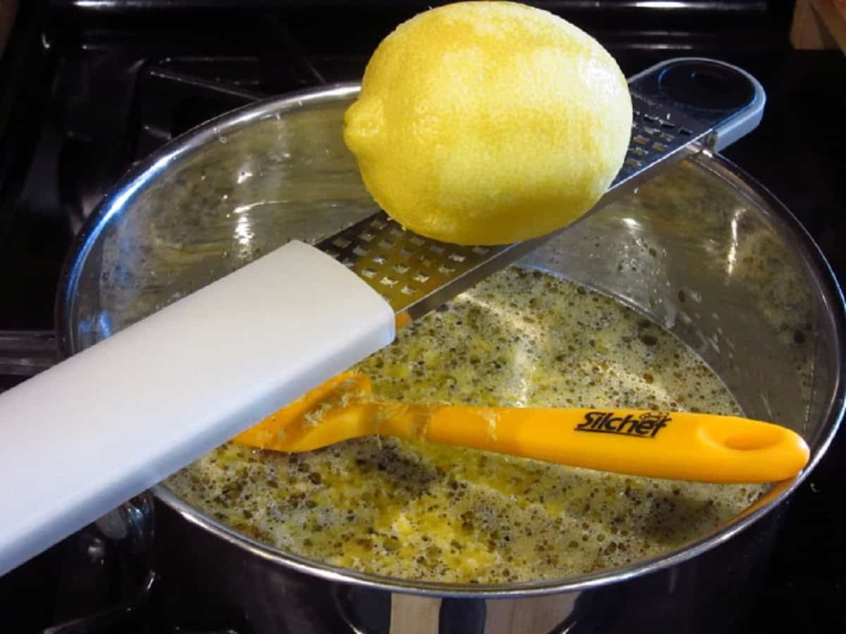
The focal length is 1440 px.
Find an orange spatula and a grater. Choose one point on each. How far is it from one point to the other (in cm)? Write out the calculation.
Orange spatula: pixel (543, 436), depth: about 45.7 cm
Grater: pixel (654, 145), depth: about 48.1 cm
Gap across the image: about 10.3 cm
Depth gap = 48.1 - 45.7 = 2.4 cm
Total distance = sqrt(gap across the image^2 + depth gap^2) = sqrt(10.3^2 + 2.4^2) = 10.6 cm
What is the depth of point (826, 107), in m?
0.647
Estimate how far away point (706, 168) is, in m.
0.533
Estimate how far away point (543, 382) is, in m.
0.562
